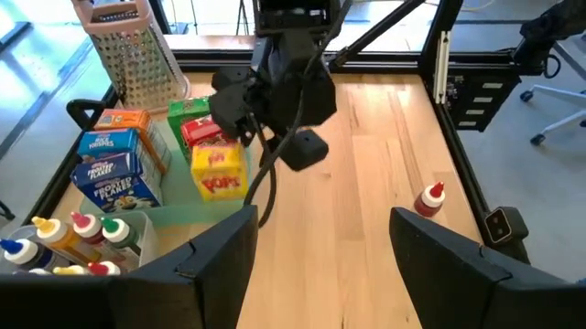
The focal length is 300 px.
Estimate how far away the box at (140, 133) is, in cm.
48.6
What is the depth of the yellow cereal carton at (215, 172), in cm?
42.2
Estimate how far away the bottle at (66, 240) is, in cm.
40.1
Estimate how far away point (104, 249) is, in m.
0.411
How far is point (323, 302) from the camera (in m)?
0.412
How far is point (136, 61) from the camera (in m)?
0.564
